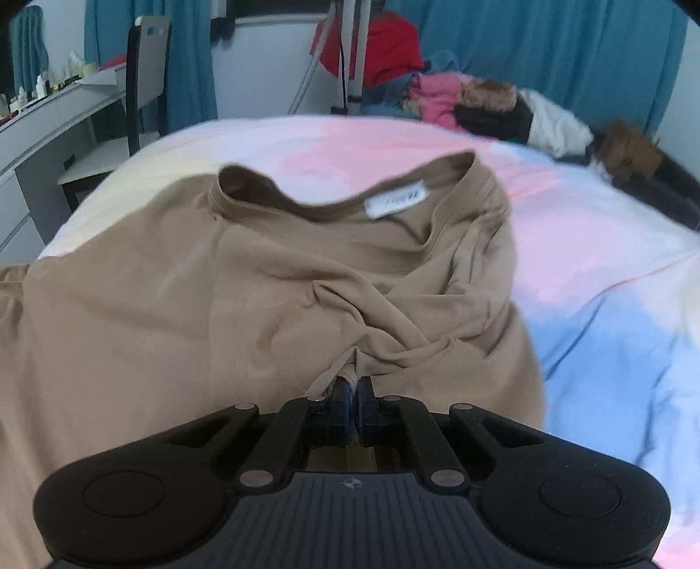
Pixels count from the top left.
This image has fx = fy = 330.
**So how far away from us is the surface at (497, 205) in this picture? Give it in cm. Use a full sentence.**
The camera is separated from the surface at (497, 205) by 20.3 cm.

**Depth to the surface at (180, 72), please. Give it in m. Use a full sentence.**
From where the picture was taken, the surface at (180, 72) is about 1.069 m away.

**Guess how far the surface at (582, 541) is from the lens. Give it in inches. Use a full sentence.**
The range from the camera to the surface at (582, 541) is 1.4 in.

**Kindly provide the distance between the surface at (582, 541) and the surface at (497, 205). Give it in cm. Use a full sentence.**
The segment joining the surface at (582, 541) and the surface at (497, 205) has a length of 21.2 cm.

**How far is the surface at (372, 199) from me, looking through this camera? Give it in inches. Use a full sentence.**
The range from the camera to the surface at (372, 199) is 8.9 in.

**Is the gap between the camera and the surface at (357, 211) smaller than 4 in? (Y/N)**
N

